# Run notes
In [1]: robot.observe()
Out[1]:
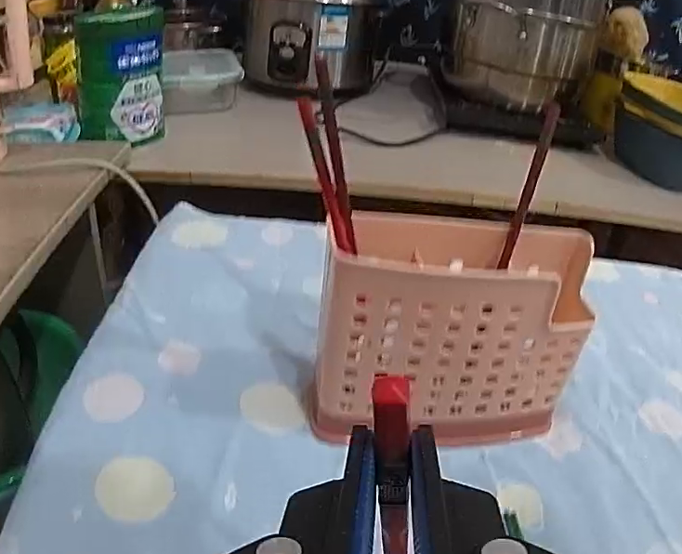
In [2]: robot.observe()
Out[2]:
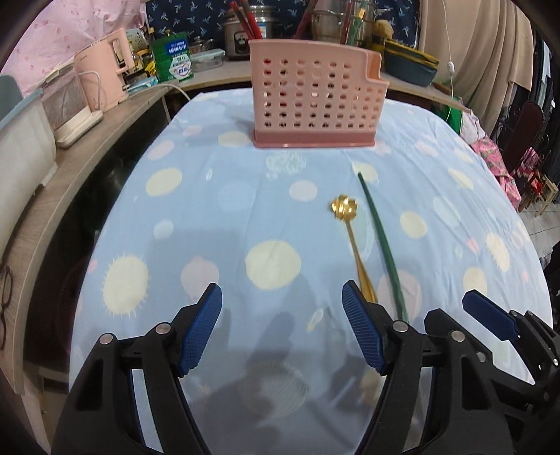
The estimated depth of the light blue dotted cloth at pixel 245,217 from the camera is 20.7cm.
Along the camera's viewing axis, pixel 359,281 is 16.8cm out.
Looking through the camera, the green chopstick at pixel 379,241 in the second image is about 19.1cm away.
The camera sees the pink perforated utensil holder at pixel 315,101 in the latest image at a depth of 22.8cm.
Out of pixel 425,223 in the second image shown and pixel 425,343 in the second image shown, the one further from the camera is pixel 425,223 in the second image shown.
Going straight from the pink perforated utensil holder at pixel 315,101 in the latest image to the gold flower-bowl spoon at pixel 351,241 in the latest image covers 17.2cm.
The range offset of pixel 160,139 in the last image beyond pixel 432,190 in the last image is 7.3cm.
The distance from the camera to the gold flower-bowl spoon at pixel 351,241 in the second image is 19.1cm.
